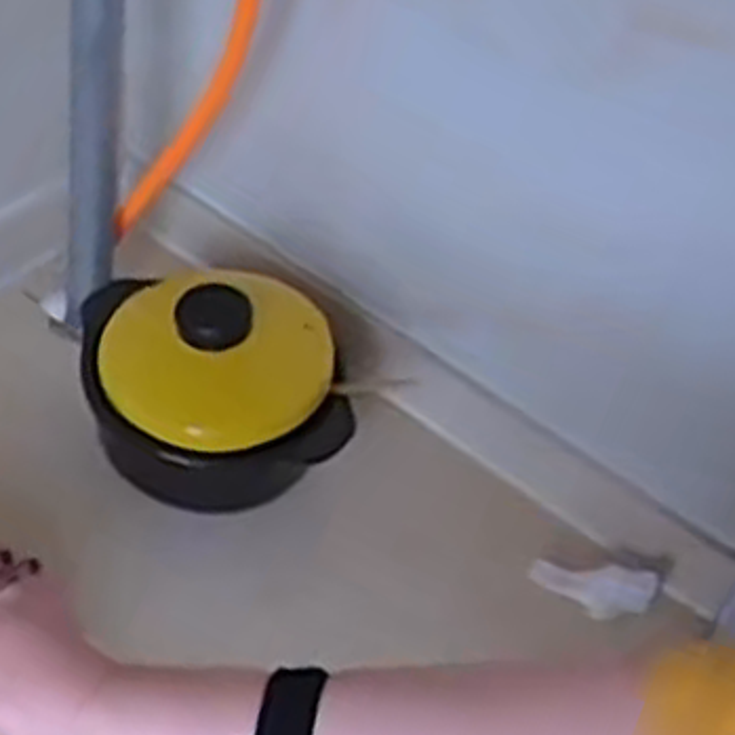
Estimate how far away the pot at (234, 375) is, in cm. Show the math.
Edges: (84, 396), (348, 396)
Actual span ~ 16.7 cm
Apparent span = 348 - 84 = 264 px
Focal length ~ 1370 px
Distance from the camera = focal length * actual span / apparent span = 1370 * 16.7 / 264 = 86.7 cm
